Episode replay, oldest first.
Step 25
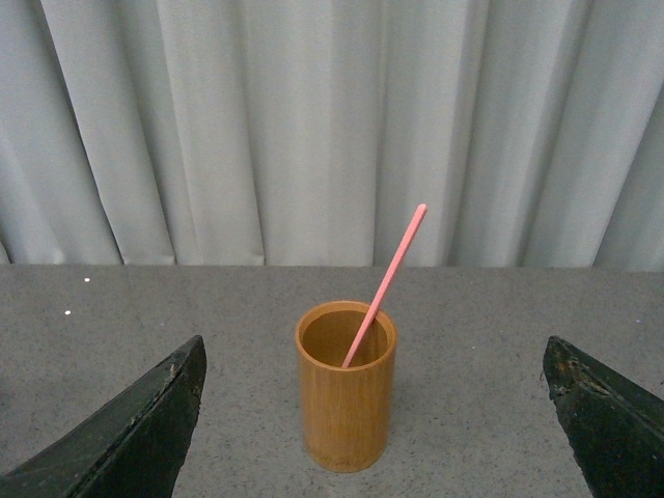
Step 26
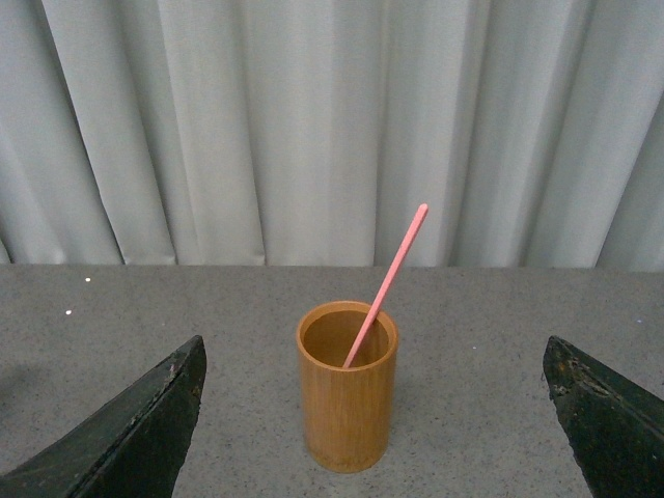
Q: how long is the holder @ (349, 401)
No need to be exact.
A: Lengthwise, the holder @ (349, 401) comes in at around 15cm.
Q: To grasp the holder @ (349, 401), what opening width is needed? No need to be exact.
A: For the holder @ (349, 401), the width is 7cm.
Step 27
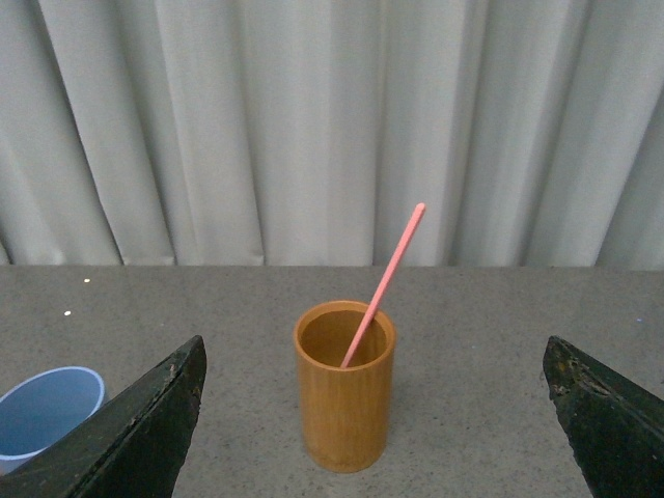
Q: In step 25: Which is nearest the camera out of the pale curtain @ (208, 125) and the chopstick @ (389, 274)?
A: Comparing the pale curtain @ (208, 125) and the chopstick @ (389, 274), the smaller distance from the camera belongs to the chopstick.
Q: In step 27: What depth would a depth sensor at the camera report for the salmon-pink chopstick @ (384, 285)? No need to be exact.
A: Along the camera's viewing axis, the salmon-pink chopstick @ (384, 285) is 34cm out.
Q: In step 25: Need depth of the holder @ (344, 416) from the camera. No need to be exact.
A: The holder @ (344, 416) has a depth from the camera of 32cm.
